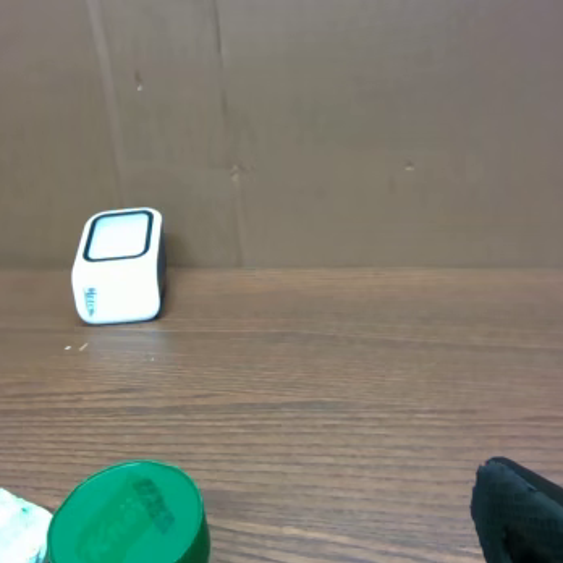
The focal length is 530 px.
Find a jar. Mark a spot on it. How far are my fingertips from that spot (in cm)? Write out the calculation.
Where the fingertips would meet: pixel (224, 482), depth ≈ 9.5 cm
Jar: pixel (126, 536), depth ≈ 21.1 cm
Forward = object depth − fingertip depth = 21.1 − 9.5 = 11.6 cm
Right of the fingertips ≈ -3.9 cm
Down from the fingertips ≈ 6.5 cm
Straight-line distance = √(forward² + right² + down²) = √(11.6² + (-3.9)² + 6.5²) = 13.9 cm
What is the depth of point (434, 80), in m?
0.515
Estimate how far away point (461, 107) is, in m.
0.519
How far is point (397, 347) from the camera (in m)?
0.459
